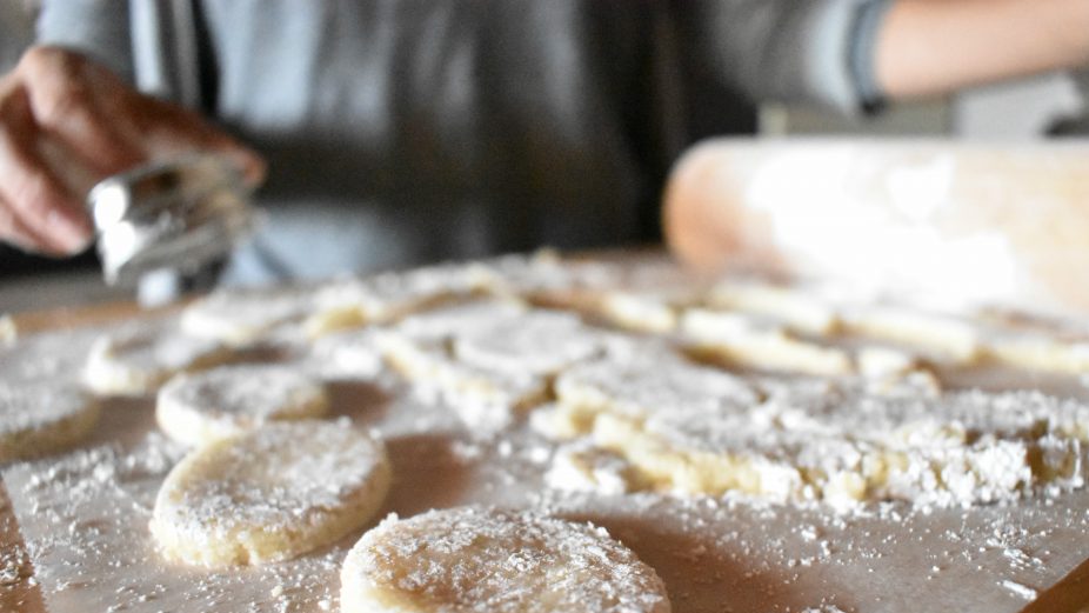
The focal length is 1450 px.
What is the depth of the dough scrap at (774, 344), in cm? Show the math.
Edge pixels: (681, 314), (849, 372)
Real size ≈ 5.7 cm
Apparent size = √((849 − 681)² + (372 − 314)²) = 178 px
Distance from the camera = focal length × real size / apparent size = 1450 × 5.7 / 178 = 46.4 cm
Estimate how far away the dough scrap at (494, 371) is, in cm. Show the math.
Edge pixels: (400, 374), (612, 335)
Real size ≈ 6.8 cm
Apparent size = √((612 − 400)² + (374 − 335)²) = 216 px
Distance from the camera = focal length × real size / apparent size = 1450 × 6.8 / 216 = 45.6 cm
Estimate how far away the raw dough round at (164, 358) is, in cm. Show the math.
Edge pixels: (87, 355), (230, 355)
Real size ≈ 4.5 cm
Apparent size = 230 − 87 = 143 px
Distance from the camera = focal length × real size / apparent size = 1450 × 4.5 / 143 = 45.6 cm
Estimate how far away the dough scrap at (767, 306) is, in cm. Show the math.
Edge pixels: (712, 289), (837, 328)
Real size ≈ 4.7 cm
Apparent size = √((837 − 712)² + (328 − 289)²) = 131 px
Distance from the camera = focal length × real size / apparent size = 1450 × 4.7 / 131 = 52.0 cm
